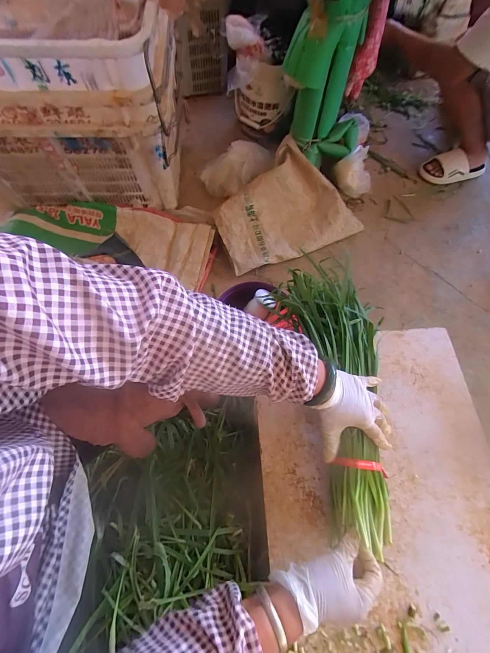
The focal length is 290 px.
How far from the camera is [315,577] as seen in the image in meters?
0.341

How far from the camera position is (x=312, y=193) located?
3.519 ft

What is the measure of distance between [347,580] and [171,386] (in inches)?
12.44

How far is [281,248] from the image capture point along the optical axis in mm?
1010

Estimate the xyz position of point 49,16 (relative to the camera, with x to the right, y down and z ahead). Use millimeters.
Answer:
(-501, -793, 735)

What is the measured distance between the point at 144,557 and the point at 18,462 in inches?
14.03

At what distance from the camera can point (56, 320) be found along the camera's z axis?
21.6cm

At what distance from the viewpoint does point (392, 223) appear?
1.151 m

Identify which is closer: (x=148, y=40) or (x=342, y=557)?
(x=342, y=557)

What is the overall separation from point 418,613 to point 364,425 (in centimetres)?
28.6

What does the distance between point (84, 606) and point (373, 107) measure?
2128 mm

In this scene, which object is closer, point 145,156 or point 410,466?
point 410,466

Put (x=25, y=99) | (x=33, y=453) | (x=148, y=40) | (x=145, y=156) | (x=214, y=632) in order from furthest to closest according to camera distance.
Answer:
(x=145, y=156), (x=25, y=99), (x=148, y=40), (x=214, y=632), (x=33, y=453)

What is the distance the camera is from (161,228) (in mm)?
1021

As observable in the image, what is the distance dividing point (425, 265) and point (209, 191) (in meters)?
0.874

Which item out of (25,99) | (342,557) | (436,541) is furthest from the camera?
(25,99)

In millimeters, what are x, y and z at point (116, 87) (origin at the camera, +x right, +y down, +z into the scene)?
(-278, -517, 620)

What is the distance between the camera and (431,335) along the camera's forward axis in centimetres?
59.9

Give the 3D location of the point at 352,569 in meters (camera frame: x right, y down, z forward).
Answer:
(0.134, 0.303, 0.362)

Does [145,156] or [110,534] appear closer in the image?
[110,534]

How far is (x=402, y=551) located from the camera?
0.455 m

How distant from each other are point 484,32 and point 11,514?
1.466 m

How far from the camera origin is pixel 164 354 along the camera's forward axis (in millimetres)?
305
